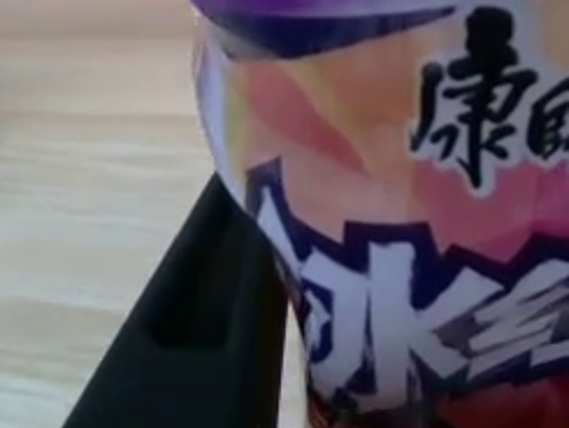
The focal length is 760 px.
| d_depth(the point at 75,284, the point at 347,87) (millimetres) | 295 |
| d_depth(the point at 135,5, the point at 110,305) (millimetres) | 231 |
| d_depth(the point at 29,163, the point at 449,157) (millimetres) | 380 |
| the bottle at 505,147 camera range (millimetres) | 61 |
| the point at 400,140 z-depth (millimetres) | 63 |
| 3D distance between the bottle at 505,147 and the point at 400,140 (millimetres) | 9 |
